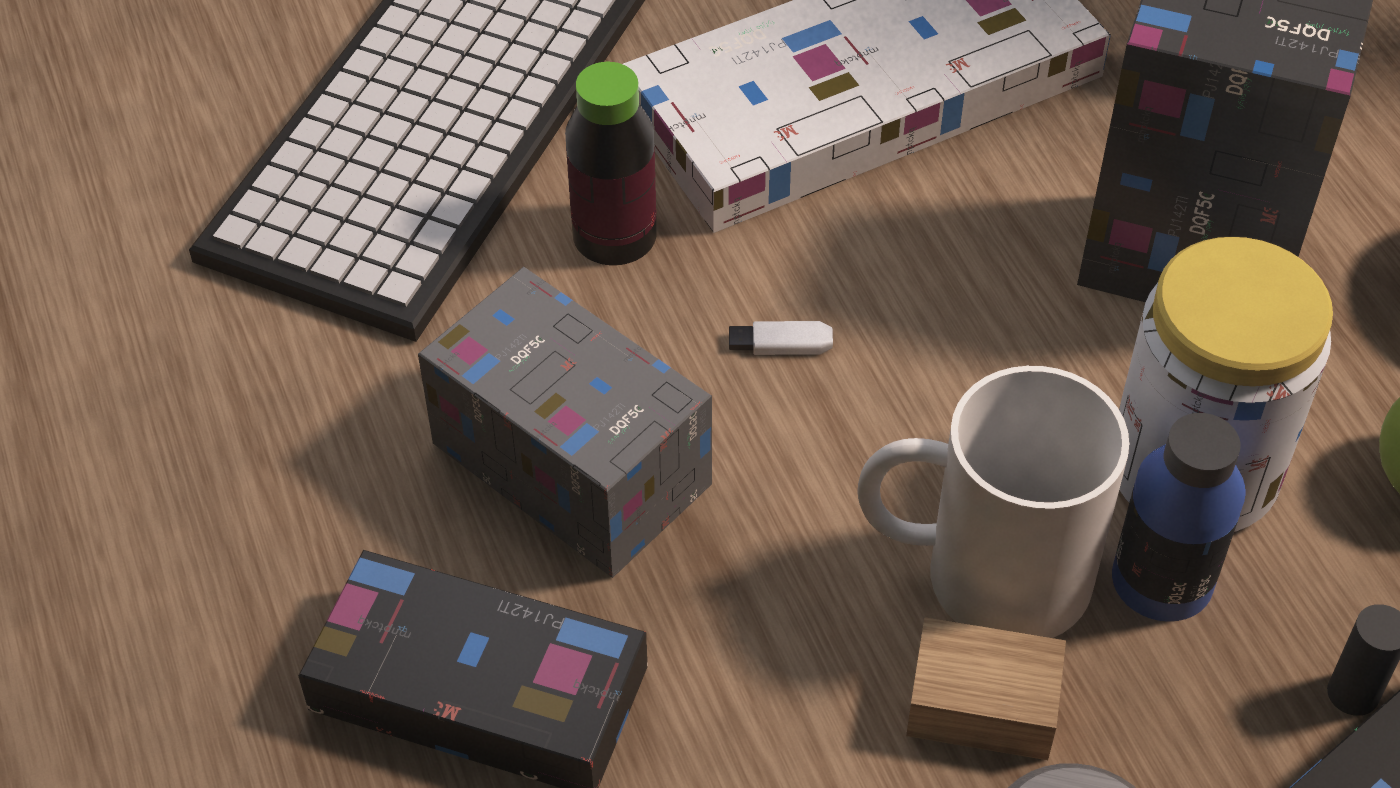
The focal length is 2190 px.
**The spot at x=264, y=165 — depth?**
About 114.7 centimeters.

**Would you say the box at x=476, y=672 lies more than 40 centimeters from where the camera is?**
yes

**Along the viewing direction, how far away is the USB stick at x=782, y=338?**
108.1 centimeters, roughly.

**distance camera the bottle at x=611, y=167**
Its depth is about 106.5 centimeters.

**What's the distance to the spot at x=213, y=452 from the camera position?**
I'd say 105.1 centimeters.

**Is the spot at x=742, y=356 at less than 50 centimeters from the camera?**
no

**How far are the USB stick at x=782, y=338 and the box at x=476, y=672 from each other?**
approx 24.5 centimeters

